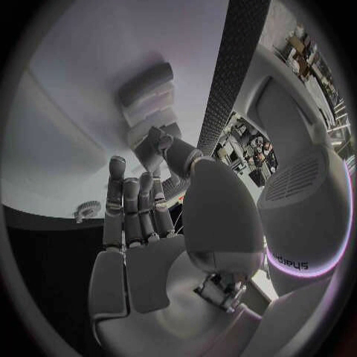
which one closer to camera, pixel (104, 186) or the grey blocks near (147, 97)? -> grey blocks near (147, 97)
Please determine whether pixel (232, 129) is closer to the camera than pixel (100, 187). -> no
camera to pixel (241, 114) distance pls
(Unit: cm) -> 26.5
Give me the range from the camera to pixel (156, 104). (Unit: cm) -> 9.6
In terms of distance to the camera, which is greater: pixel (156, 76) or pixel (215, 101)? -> pixel (215, 101)
